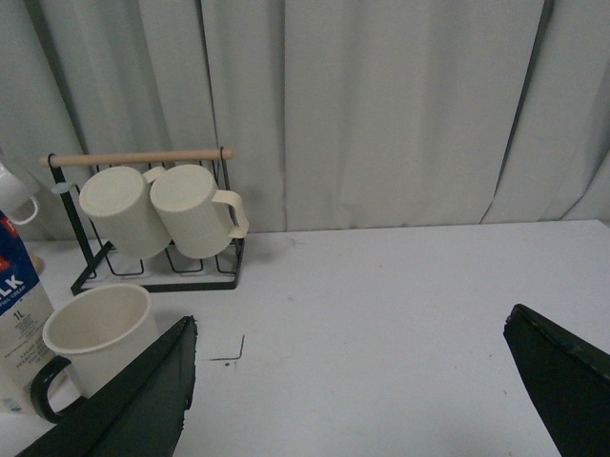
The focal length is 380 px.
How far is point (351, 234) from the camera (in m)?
0.648
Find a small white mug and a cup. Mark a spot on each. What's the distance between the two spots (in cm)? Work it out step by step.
Small white mug: pixel (115, 200), depth ≈ 42.5 cm
Cup: pixel (189, 204), depth ≈ 42.3 cm
Offset in the image plane ≈ 8.4 cm
Depth offset = 42.5 - 42.3 = 0.2 cm
Distance = √(offset in the image plane² + depth offset²) = √(8.4² + 0.2²) = 8.4 cm
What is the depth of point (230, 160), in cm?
51.1
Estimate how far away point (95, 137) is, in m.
0.545
